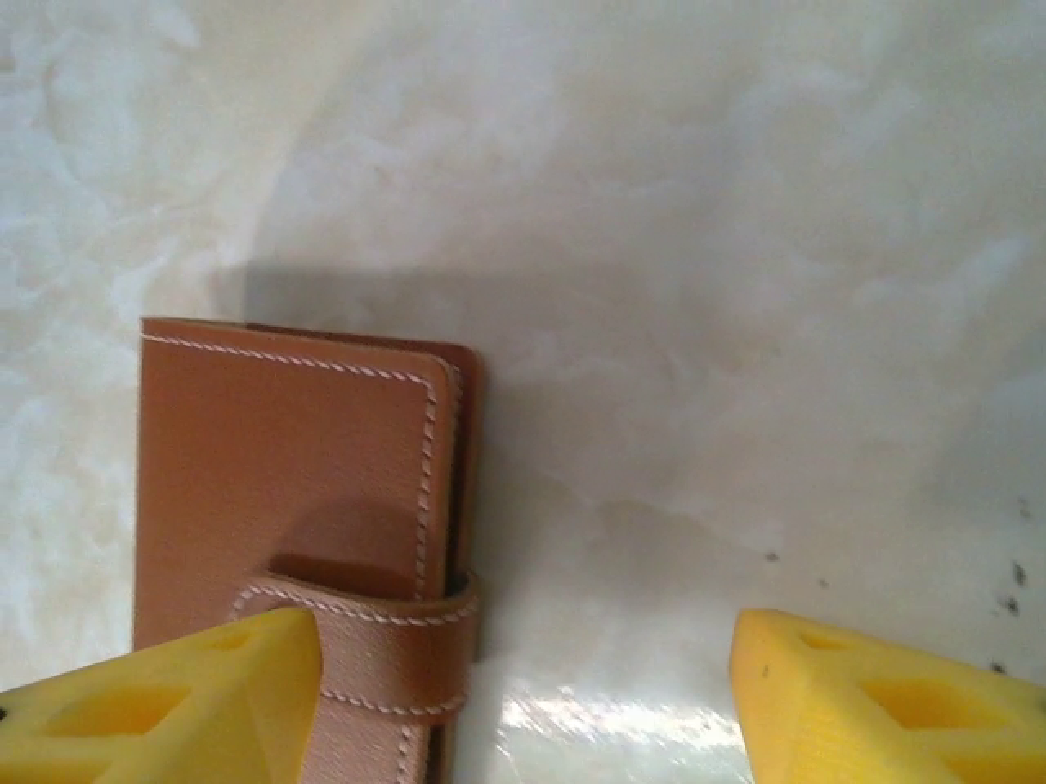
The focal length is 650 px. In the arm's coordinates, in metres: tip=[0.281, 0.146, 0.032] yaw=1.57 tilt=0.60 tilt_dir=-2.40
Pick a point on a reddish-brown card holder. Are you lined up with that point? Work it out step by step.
Reddish-brown card holder: at (295, 474)
Spot straight below the gripper: (581, 594)
Gap right in the image ~ -0.045 m
Gap up in the image ~ 0.022 m
Image right, in the arm's axes = (cos(yaw), sin(yaw)) = (cos(1.57), sin(1.57)) = (0.001, 1.000)
Image up, in the arm's axes = (-sin(yaw), cos(yaw)) = (-1.000, 0.001)
Move = gap right * image right + gap up * image up = -0.045 * (0.001, 1.000) + 0.022 * (-1.000, 0.001) = (-0.022, -0.045) m
Goal = tip + move = (0.281, 0.146) + (-0.022, -0.045) = (0.259, 0.101) m
Distance to move = sqrt((-0.022)**2 + (-0.045)**2) = 0.050 m
Lined up (within 0.02 m)? 0.050 >= 0.02, so no
